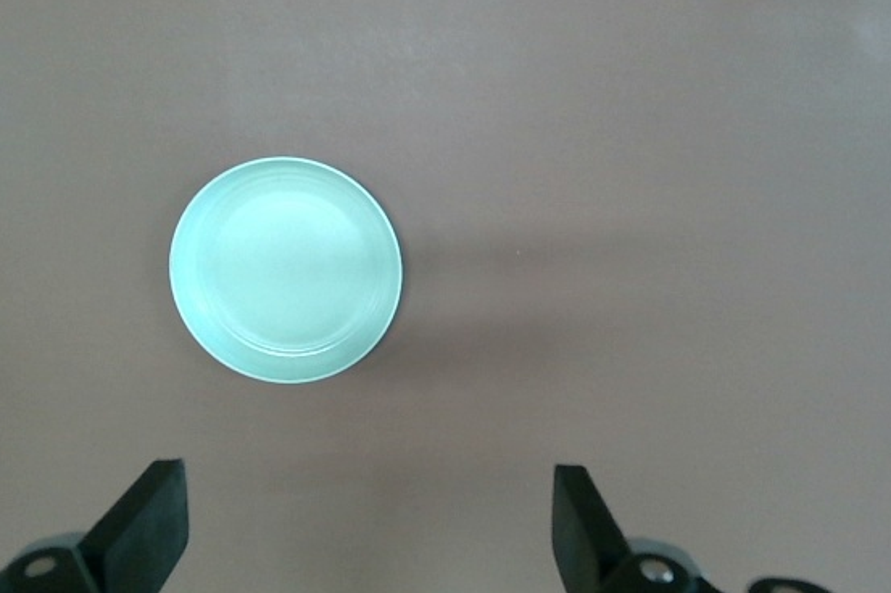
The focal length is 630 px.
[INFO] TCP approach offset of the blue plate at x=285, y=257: 392 mm
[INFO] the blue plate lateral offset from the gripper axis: left: 101 mm
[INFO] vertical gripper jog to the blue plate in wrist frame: up: 9 mm
